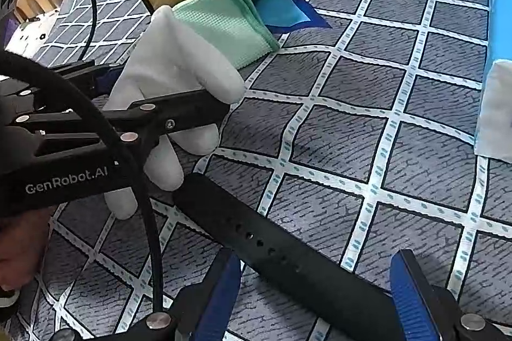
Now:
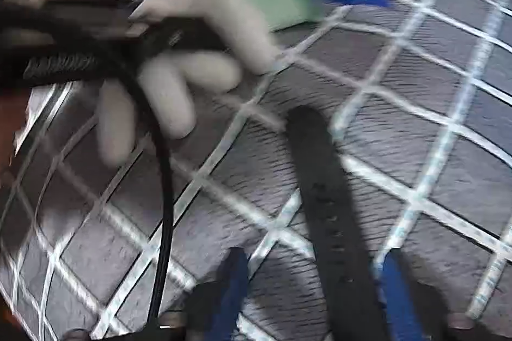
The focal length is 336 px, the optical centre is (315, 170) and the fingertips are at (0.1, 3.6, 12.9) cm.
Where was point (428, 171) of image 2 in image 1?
[376, 163]
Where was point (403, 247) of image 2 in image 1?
[368, 239]
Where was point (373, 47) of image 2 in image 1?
[315, 64]
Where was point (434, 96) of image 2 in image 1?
[376, 94]
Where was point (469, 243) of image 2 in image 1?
[434, 222]
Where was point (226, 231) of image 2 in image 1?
[204, 257]
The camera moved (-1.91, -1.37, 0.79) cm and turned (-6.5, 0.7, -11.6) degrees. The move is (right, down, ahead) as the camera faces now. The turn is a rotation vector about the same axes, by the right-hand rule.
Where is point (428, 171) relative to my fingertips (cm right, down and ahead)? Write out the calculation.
In image 1: (376, 163)
Lens distortion: small
Without the rotation = (376, 163) rotated by (6.5, -0.7, 11.6) degrees = (376, 137)
Parallax in x = 376 - 428 = -52 px
Pixels from centre = 376 - 315 = 61 px
Depth = (focal length * move right - pixels from centre * move ahead) / parallax = (336 * (-1.91) - 61 * 0.79) / (-52) = (-641.76 - 48.19) / (-52) = -689.95 / (-52) = 13.3 cm
Right of the camera = (x - centre x) * depth / focal length = (428 - 315) * 13.3 / 336 = 4.5 cm
Down from the camera = (y - centre y) * depth / focal length = (171 - 170) * 13.3 / 336 = 0.0 cm
Offset = (right, down, depth) - fingertips = (4.5, 0.0, 13.3) - (0.1, 3.6, 12.9) = (4.4, -3.6, 0.4) cm
Would closing now pinch that exact spot? no
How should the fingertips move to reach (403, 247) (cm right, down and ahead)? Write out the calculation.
In image 1: (368, 239)
Lens distortion: small
Without the rotation = (368, 239) rotated by (6.5, -0.7, 11.6) degrees = (352, 209)
Parallax in x = 352 - 403 = -51 px
Pixels from centre = 352 - 315 = 37 px
Depth = (focal length * move right - pixels from centre * move ahead) / parallax = (336 * (-1.91) - 37 * 0.79) / (-51) = (-641.76 - 29.23) / (-51) = -670.99 / (-51) = 13.2 cm
Right of the camera: about 3.6 cm
Down from the camera: about 3.1 cm
Offset = (right, down, depth) - fingertips = (3.6, 3.1, 13.2) - (0.1, 3.6, 12.9) = (3.5, -0.5, 0.3) cm
Would closing now pinch that exact spot? maybe
